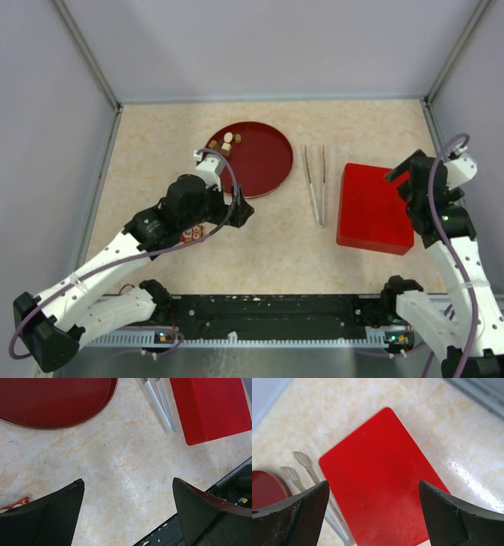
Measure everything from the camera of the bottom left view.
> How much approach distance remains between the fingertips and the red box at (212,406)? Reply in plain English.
The approach depth from the fingertips to the red box at (212,406) is about 271 millimetres.
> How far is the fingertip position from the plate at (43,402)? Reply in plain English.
The distance from the fingertips to the plate at (43,402) is 262 millimetres.
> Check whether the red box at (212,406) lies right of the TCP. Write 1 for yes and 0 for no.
1
